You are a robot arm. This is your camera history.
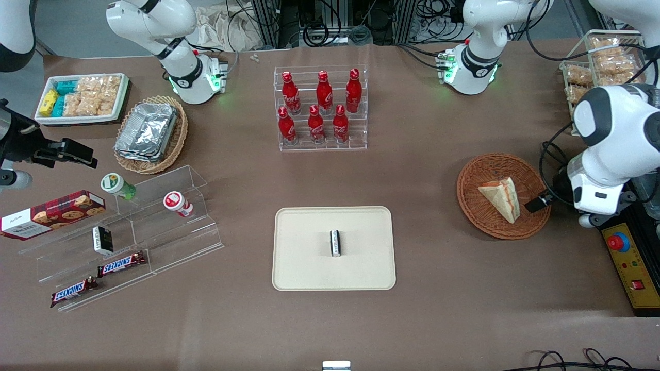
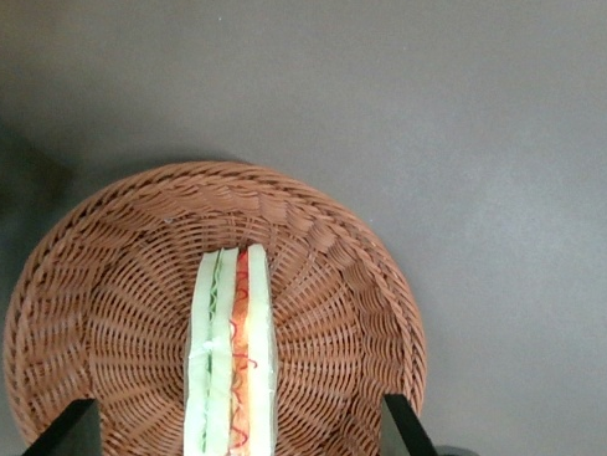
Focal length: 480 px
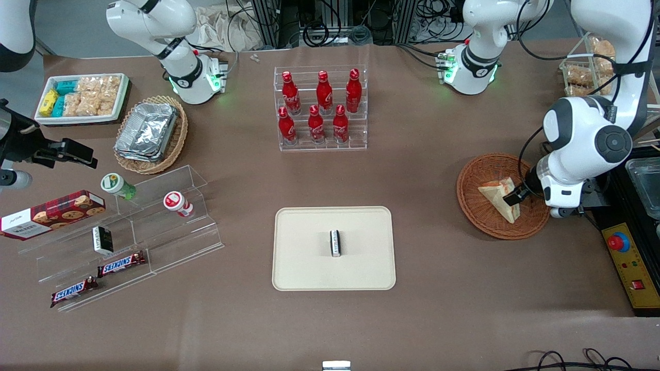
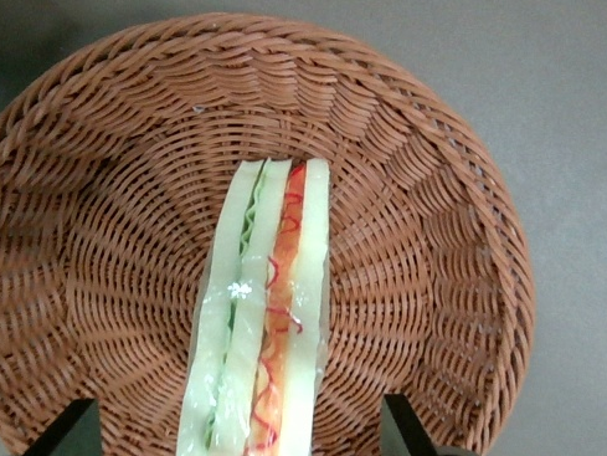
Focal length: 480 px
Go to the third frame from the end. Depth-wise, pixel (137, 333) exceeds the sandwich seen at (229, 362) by 7.6 cm.
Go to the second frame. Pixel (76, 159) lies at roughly 35.8 cm from the camera.
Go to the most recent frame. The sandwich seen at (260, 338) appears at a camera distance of 19.1 cm.
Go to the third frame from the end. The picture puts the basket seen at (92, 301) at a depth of 36.3 cm.
